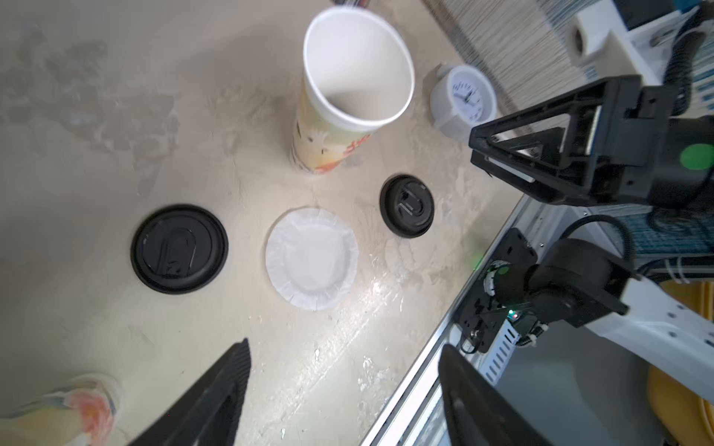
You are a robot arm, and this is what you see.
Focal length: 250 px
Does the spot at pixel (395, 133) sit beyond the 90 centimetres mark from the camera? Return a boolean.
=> False
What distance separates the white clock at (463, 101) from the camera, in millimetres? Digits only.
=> 414
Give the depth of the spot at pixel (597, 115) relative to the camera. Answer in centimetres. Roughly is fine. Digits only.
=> 16
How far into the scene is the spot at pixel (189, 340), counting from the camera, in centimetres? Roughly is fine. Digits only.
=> 26
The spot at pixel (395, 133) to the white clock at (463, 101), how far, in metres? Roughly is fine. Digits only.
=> 0.14
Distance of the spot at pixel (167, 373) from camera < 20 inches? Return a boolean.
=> True
